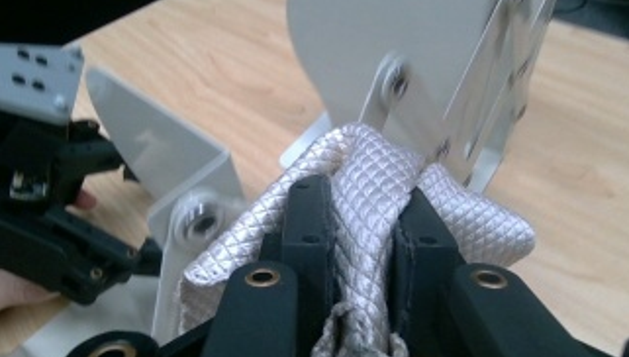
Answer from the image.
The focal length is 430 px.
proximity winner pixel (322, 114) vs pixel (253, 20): pixel (322, 114)
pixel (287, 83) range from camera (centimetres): 37.8
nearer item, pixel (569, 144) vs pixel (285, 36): pixel (569, 144)
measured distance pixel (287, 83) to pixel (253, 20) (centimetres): 12.6
